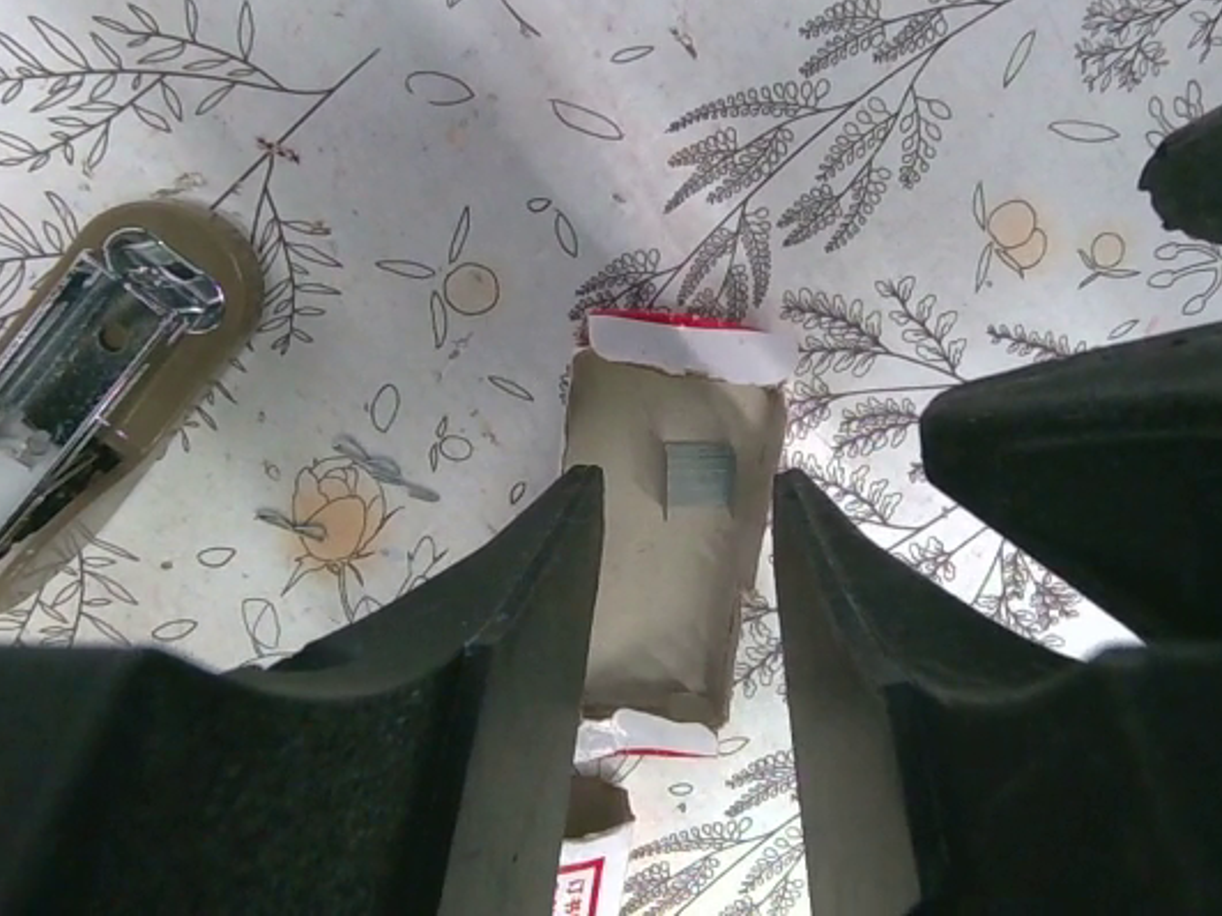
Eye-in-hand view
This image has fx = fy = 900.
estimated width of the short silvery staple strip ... 13 millimetres
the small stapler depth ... 131 millimetres
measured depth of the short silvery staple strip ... 163 millimetres
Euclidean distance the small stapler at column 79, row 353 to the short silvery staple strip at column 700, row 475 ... 100 millimetres
